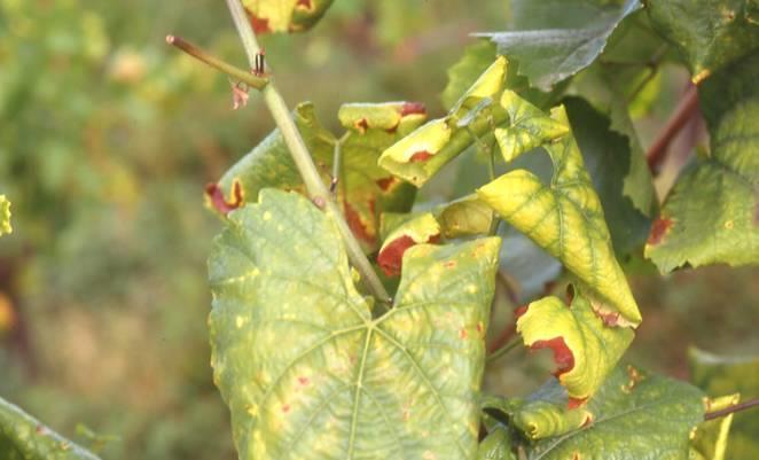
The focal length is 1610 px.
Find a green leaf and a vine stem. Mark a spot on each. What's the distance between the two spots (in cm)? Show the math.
Green leaf: pixel (566, 223), depth ~ 59.8 cm
Vine stem: pixel (218, 63), depth ~ 64.5 cm
Difference across the image ~ 14.9 cm
Depth difference = 64.5 - 59.8 = 4.7 cm
Straight-line distance = sqrt(difference across the image**2 + depth difference**2) = sqrt(14.9**2 + 4.7**2) = 15.6 cm
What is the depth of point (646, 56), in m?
0.797
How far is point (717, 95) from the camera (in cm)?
70.1
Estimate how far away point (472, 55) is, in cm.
74.6
